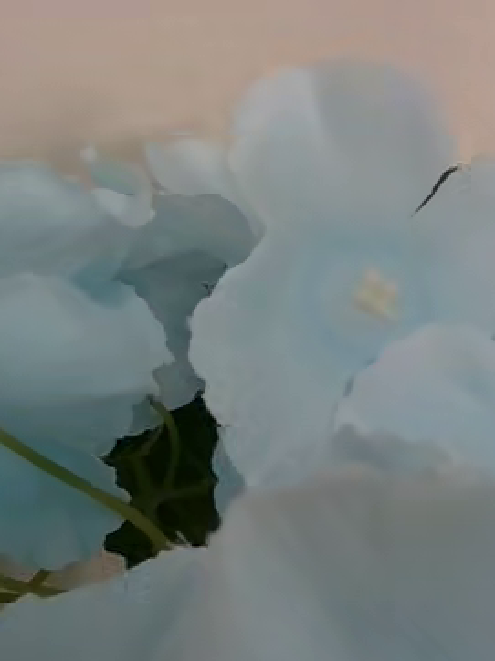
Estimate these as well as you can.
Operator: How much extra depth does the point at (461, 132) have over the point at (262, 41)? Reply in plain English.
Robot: The depth gap between the point at (262, 41) and the farther point at (461, 132) is 1.5 inches.
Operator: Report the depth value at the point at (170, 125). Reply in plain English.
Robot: The depth of the point at (170, 125) is 6.0 inches.
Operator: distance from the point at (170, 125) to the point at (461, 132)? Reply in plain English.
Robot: The Euclidean distance from the point at (170, 125) to the point at (461, 132) measures 3.7 inches.
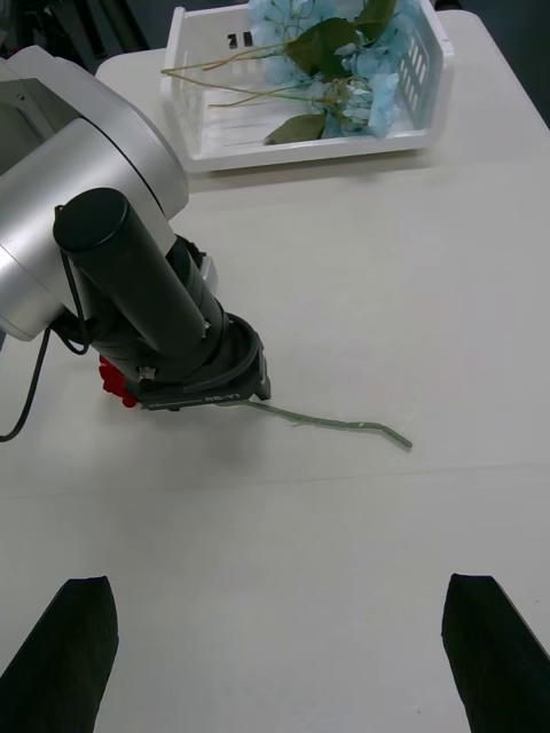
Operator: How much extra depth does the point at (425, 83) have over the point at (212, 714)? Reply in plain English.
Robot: The depth gap between the point at (212, 714) and the farther point at (425, 83) is 10.8 inches.
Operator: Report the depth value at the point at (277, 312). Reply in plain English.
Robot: The depth of the point at (277, 312) is 20.0 inches.
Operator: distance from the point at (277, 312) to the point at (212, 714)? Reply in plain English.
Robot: The Euclidean distance from the point at (277, 312) to the point at (212, 714) measures 14.5 inches.
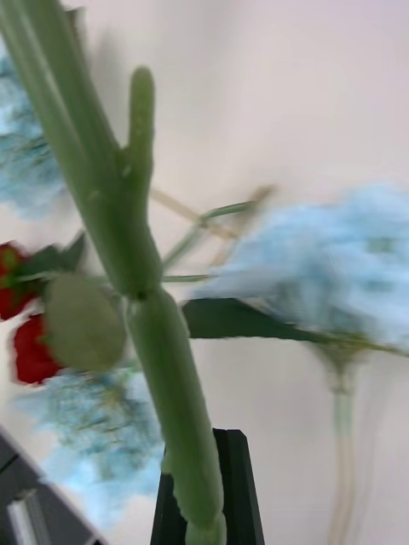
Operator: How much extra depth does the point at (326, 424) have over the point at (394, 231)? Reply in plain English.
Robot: The depth gap between the point at (394, 231) and the farther point at (326, 424) is 1.5 inches.
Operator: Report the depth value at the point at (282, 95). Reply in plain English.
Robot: The depth of the point at (282, 95) is 9.0 inches.
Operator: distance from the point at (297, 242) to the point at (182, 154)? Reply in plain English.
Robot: The Euclidean distance from the point at (297, 242) to the point at (182, 154) measures 5.1 inches.
